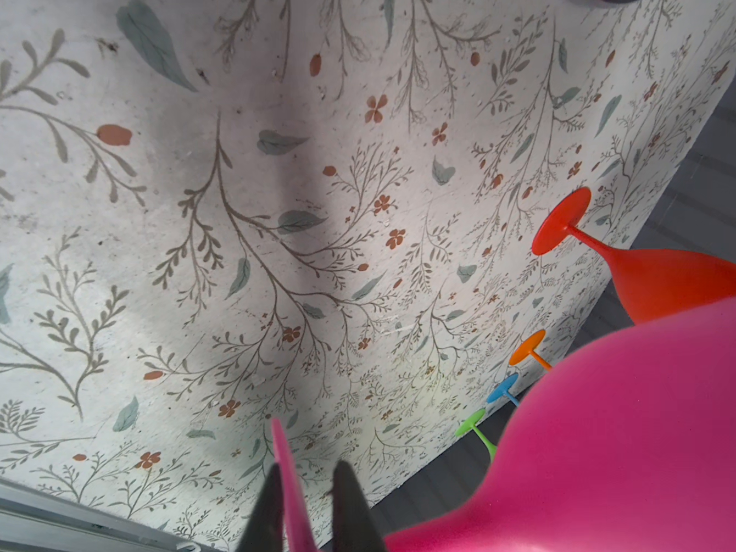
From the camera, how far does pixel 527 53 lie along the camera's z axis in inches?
9.19

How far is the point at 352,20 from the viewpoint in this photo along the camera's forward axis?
0.506 feet

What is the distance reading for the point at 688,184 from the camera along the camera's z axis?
22.94 inches

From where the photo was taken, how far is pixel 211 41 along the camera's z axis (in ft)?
0.411

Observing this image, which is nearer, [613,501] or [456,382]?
[613,501]

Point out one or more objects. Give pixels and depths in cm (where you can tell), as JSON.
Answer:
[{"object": "pink glass", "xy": [664, 456]}, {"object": "mat", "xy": [10, 114], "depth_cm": 10.0}]

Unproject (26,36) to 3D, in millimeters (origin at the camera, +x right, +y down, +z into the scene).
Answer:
(-100, -66, 93)

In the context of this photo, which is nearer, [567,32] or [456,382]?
[567,32]

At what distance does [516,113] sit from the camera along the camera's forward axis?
0.261 meters

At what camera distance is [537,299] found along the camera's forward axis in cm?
53.5

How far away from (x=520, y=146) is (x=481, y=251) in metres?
0.094

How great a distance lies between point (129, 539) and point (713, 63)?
663 mm

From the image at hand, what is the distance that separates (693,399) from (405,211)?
17.3cm

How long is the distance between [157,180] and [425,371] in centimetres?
38.3

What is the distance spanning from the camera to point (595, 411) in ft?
0.351

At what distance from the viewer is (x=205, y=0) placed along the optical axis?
117mm

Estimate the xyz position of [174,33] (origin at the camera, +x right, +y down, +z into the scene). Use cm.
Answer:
(-6.6, -7.7, 11.7)
